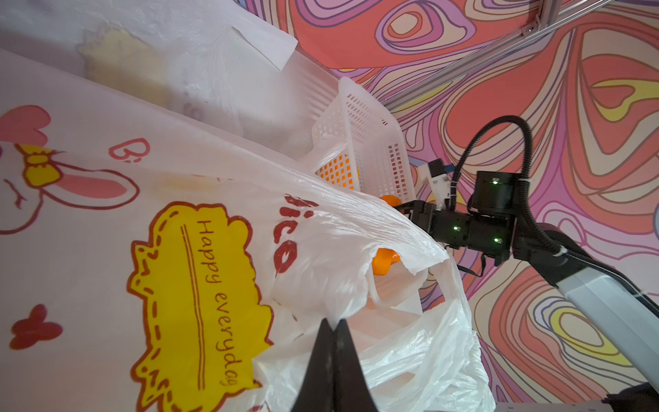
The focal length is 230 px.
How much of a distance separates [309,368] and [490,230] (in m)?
0.397

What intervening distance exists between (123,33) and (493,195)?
1.651 ft

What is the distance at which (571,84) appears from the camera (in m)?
0.560

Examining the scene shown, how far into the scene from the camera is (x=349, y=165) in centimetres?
35.6

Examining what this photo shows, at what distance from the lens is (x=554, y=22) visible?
559 mm

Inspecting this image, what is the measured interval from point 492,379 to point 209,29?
994 millimetres

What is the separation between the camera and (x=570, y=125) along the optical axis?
559 mm

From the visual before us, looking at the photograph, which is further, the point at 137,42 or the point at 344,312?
the point at 137,42

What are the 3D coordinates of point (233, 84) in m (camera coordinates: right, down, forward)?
(-0.139, -0.157, 0.328)

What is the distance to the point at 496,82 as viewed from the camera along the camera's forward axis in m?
0.650

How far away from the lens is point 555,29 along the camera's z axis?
0.579 meters

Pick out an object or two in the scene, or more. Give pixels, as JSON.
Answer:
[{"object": "open bag", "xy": [338, 257]}]

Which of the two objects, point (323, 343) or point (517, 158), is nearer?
point (323, 343)

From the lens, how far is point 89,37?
20.9cm

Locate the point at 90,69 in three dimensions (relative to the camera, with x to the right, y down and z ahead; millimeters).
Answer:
(-215, -111, 206)

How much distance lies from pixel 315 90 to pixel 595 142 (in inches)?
25.80

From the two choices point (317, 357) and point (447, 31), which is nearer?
point (317, 357)

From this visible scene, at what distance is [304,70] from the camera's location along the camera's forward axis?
480 millimetres
